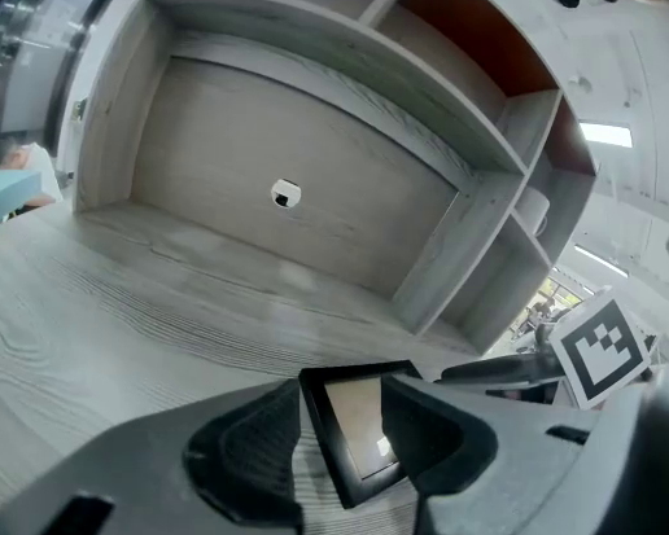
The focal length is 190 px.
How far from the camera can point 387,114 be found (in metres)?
0.273

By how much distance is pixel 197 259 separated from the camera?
9.33 inches

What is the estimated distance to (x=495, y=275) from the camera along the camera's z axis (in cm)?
44.1

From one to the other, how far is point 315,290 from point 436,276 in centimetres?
22.2

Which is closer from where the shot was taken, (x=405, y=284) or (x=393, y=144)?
(x=393, y=144)

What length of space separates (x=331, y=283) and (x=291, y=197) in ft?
0.559

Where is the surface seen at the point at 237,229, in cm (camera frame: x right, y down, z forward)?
(-17.7, -7.1, 34.1)

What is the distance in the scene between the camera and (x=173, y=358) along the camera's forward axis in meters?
0.116

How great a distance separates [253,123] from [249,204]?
0.442 ft

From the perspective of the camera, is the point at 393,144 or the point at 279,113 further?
the point at 393,144

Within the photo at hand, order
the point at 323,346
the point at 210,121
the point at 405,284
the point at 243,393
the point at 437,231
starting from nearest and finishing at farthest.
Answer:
1. the point at 243,393
2. the point at 323,346
3. the point at 210,121
4. the point at 437,231
5. the point at 405,284

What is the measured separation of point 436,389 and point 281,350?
5.90 inches

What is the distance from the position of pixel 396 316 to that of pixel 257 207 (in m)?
0.329

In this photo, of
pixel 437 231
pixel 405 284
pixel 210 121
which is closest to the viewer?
pixel 210 121

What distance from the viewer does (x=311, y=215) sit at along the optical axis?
0.349 metres

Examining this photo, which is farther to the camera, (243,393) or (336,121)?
(336,121)

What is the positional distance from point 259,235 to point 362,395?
31.0cm

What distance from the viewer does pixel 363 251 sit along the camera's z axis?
389 millimetres

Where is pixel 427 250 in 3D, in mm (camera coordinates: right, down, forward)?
(195, -38, 389)

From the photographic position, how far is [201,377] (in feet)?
0.382

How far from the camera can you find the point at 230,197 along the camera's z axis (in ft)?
1.037

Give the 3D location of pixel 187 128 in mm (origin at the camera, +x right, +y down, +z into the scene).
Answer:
(-248, -240, 254)

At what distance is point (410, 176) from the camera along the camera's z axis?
0.334m
